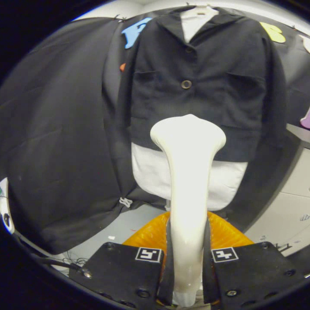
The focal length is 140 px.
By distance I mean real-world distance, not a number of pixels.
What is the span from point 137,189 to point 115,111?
89.0cm

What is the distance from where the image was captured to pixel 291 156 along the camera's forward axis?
0.201m

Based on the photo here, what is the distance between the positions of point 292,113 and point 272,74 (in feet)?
1.758

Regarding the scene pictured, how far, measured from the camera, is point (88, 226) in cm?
102.7

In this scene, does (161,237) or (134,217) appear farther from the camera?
(134,217)

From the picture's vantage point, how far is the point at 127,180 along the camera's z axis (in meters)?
1.293

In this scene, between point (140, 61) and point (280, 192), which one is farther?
point (140, 61)

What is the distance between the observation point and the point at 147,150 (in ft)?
1.269

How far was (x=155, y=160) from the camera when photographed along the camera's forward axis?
0.384 metres

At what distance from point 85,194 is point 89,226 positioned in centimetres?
38.7

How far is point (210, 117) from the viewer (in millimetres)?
290

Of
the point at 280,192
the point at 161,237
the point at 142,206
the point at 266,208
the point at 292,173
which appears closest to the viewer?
the point at 161,237

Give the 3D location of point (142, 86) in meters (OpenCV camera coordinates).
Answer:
(-0.048, -0.212, 0.338)

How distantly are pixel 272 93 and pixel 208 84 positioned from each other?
0.580 feet

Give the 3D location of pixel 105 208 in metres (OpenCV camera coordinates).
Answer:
(-0.533, 0.599, 1.246)

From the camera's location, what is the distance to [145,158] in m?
0.398

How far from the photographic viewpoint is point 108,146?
1065mm

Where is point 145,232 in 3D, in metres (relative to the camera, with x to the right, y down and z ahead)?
(-0.012, 0.072, 0.097)

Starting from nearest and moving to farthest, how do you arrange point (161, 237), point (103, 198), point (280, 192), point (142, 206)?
point (161, 237) < point (280, 192) < point (103, 198) < point (142, 206)

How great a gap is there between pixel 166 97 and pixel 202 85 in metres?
0.097

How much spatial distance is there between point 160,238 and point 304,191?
15.78 inches

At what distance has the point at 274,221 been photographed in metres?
0.274

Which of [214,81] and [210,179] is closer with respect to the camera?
[214,81]
